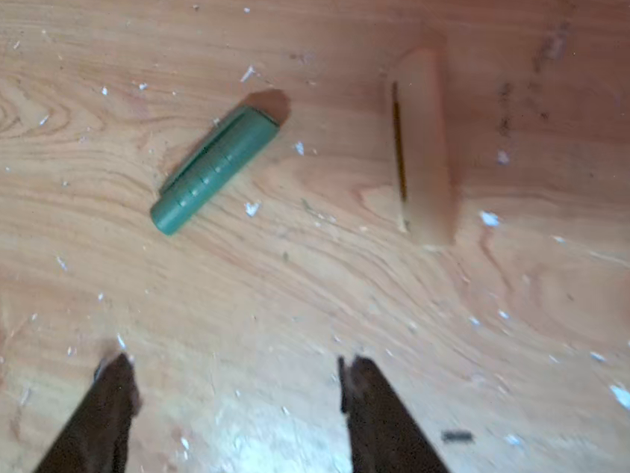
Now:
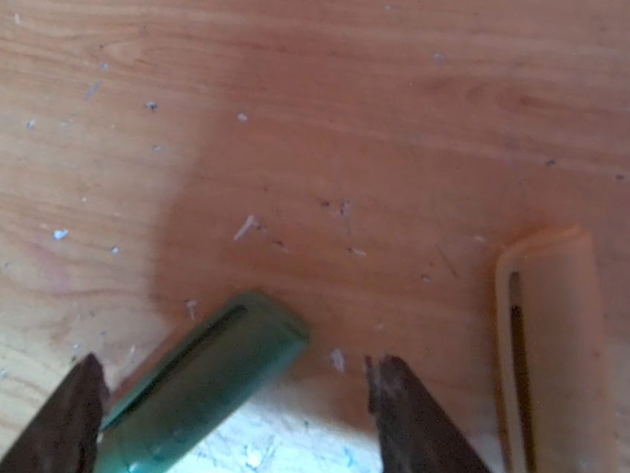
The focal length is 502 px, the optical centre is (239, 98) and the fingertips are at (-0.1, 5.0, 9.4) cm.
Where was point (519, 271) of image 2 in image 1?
[397, 80]
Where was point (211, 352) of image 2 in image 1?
[226, 138]
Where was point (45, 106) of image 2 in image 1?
[136, 13]
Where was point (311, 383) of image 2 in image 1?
[284, 162]
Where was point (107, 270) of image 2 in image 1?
[169, 105]
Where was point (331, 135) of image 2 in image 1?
[297, 16]
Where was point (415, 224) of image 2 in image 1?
[345, 64]
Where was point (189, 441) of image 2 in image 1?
[213, 186]
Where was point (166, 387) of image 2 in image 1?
[200, 160]
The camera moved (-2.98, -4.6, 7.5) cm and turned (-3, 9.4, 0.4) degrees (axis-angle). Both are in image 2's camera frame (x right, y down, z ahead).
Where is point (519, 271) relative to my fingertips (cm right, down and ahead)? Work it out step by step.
In image 1: (397, 80)
Lens distortion: small
Without the rotation = (397, 80) rotated by (3, -9.4, -0.4) degrees = (310, 54)
Parallax in y = 54 - 271 = -217 px
Pixels from centre = 54 - 98 = -44 px
Depth = (focal length · move down - pixels from centre · move ahead) / parallax = (502 · (-4.6) - (-44) · 7.5) / (-217) = (-2309.2 - (-330)) / (-217) = -1979.2 / (-217) = 9.1 cm
Right of the camera = (x - centre x) · depth / focal length = (519 - 239) · 9.1 / 502 = 5.1 cm
Down from the camera = (y - centre y) · depth / focal length = (271 - 98) · 9.1 / 502 = 3.1 cm
Offset = (right, down, depth) - fingertips = (5.1, 3.1, 9.1) - (-0.1, 5.0, 9.4) = (5.2, -1.9, -0.3) cm
Between the fingers? no
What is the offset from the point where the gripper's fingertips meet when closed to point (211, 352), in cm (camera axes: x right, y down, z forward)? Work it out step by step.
In image 1: (226, 138)
Lens distortion: small
Without the rotation = (226, 138) rotated by (3, -9.4, -0.4) degrees = (143, 112)
Parallax in y = 112 - 352 = -240 px
Pixels from centre = 112 - 98 = 14 px
Depth = (focal length · move down - pixels from centre · move ahead) / parallax = (502 · (-4.6) - 14 · 7.5) / (-240) = (-2309.2 - 105) / (-240) = -2414.2 / (-240) = 10.1 cm
Right of the camera ≈ -0.6 cm
Down from the camera ≈ 4.8 cm
Offset = (right, down, depth) - fingertips = (-0.6, 4.8, 10.1) - (-0.1, 5.0, 9.4) = (-0.5, -0.2, 0.7) cm
Between the fingers? maybe
